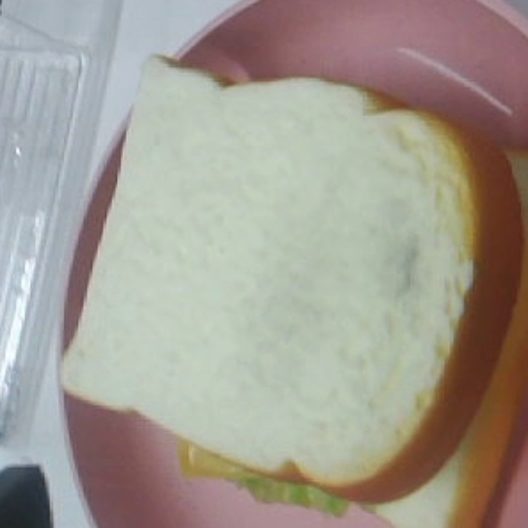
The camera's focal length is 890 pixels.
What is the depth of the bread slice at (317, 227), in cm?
21.5
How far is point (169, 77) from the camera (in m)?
0.255
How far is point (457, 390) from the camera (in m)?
0.200
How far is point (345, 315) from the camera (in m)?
0.210
